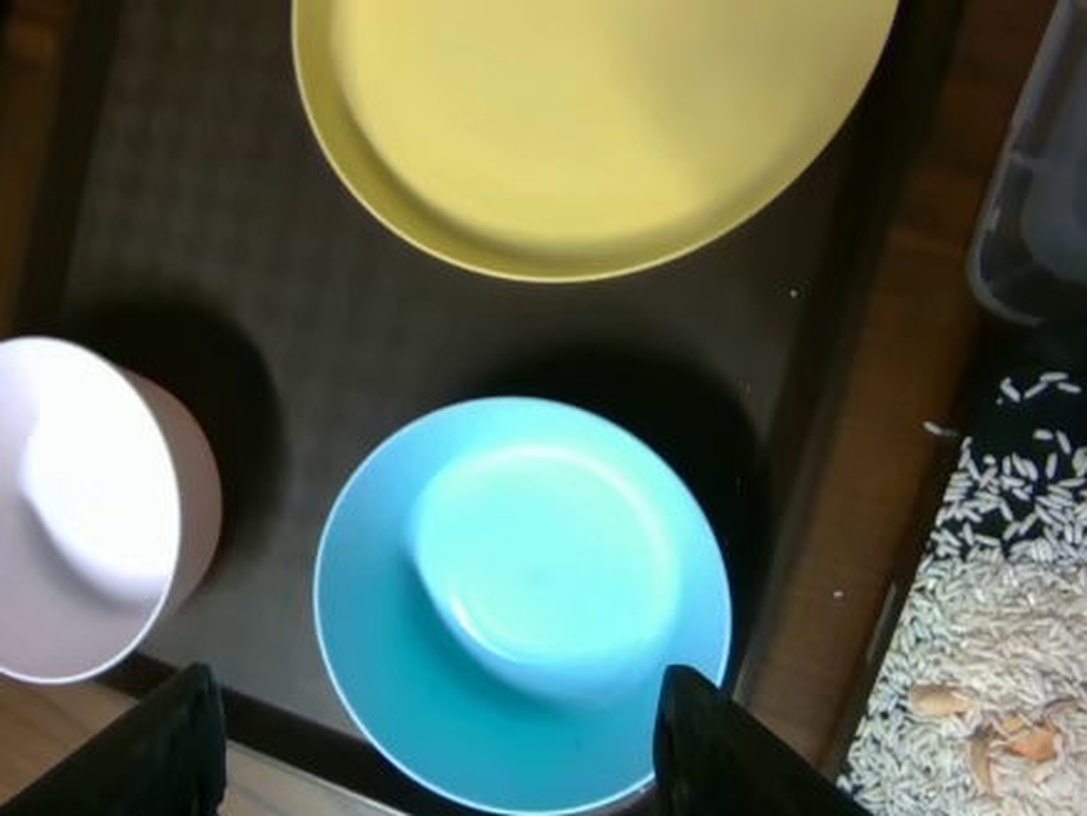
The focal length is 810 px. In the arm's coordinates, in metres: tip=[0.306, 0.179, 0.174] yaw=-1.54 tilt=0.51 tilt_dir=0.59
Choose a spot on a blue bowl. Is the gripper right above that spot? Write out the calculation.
Blue bowl: pixel (522, 596)
Where the gripper would land: (584, 552)
Gap right in the image ~ -0.019 m
Gap up in the image ~ -0.015 m
Image right, in the arm's axes = (cos(yaw), sin(yaw)) = (cos(-1.54), sin(-1.54)) = (0.031, -1.000)
Image up, in the arm's axes = (-sin(yaw), cos(yaw)) = (1.000, 0.031)
Move = gap right * image right + gap up * image up = -0.019 * (0.031, -1.000) + (-0.015) * (1.000, 0.031) = (-0.016, 0.019) m
New position = tip + move = (0.306, 0.179) + (-0.016, 0.019) = (0.290, 0.198) m
Length of the move = sqrt((-0.016)**2 + 0.019**2) = 0.025 m
Lined up (within 0.02 m)? 0.025 >= 0.02, so no
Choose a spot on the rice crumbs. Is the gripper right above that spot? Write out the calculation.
Rice crumbs: pixel (1046, 596)
Where the gripper would land: (584, 552)
Gap right in the image ~ 0.131 m
Gap up in the image ~ -0.008 m
Image right, in the arm's axes = (cos(yaw), sin(yaw)) = (cos(-1.54), sin(-1.54)) = (0.031, -1.000)
Image up, in the arm's axes = (-sin(yaw), cos(yaw)) = (1.000, 0.031)
Move = gap right * image right + gap up * image up = 0.131 * (0.031, -1.000) + (-0.008) * (1.000, 0.031) = (-0.004, -0.131) m
New position = tip + move = (0.306, 0.179) + (-0.004, -0.131) = (0.302, 0.048) m
Length of the move = sqrt((-0.004)**2 + (-0.131)**2) = 0.131 m
Lined up (within 0.02 m)? 0.131 >= 0.02, so no
